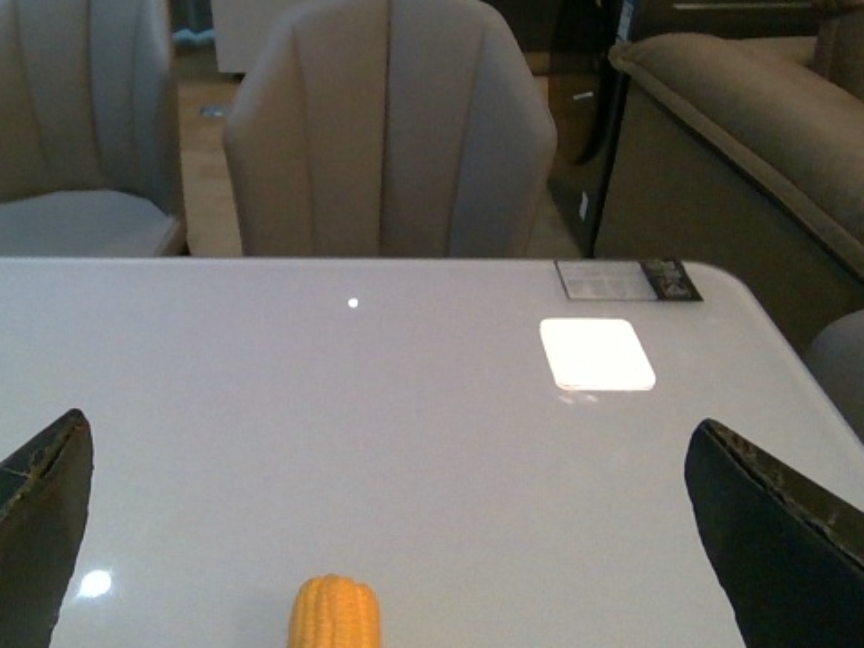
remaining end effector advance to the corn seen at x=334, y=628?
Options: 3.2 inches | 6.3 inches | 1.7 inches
6.3 inches
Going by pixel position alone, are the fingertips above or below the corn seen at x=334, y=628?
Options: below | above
above
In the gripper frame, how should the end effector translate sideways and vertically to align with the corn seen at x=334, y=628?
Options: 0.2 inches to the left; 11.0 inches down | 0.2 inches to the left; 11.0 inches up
0.2 inches to the left; 11.0 inches down
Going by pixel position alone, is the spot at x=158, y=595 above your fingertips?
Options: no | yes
no
